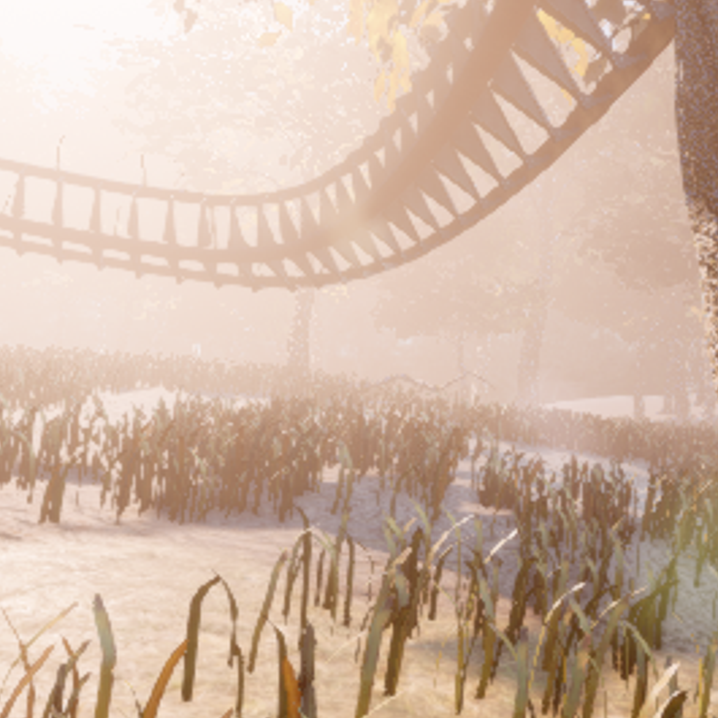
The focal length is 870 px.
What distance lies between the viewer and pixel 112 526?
34.7 feet

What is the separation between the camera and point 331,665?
7.22 metres

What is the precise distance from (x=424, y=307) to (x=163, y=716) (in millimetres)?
43091

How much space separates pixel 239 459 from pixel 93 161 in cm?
7177

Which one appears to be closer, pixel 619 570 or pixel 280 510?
pixel 619 570

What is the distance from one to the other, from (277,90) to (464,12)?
25.3 metres

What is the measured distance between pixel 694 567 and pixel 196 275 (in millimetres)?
14067

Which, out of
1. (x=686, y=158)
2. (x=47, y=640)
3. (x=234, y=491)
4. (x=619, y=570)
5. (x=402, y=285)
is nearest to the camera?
(x=686, y=158)

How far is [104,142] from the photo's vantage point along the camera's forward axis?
76155 millimetres

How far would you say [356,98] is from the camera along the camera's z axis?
35.7 m

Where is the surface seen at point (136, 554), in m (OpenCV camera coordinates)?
(-2.28, 2.02, 9.55)

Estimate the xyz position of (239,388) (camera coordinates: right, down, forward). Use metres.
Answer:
(-4.82, 1.12, 37.36)

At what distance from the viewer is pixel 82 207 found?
74349mm

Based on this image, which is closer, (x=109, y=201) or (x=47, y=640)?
(x=47, y=640)

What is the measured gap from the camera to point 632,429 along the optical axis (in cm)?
3209

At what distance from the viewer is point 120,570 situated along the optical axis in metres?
8.98

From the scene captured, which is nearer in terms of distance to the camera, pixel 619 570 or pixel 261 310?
pixel 619 570

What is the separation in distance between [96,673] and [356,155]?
11.3m

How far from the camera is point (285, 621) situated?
8009 millimetres

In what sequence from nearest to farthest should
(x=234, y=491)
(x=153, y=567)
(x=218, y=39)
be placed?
(x=153, y=567) → (x=234, y=491) → (x=218, y=39)

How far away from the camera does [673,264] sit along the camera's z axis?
44.5m

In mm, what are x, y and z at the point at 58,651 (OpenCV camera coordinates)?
(-2222, 2178, 6931)

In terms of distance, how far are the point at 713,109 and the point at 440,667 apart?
4946 mm
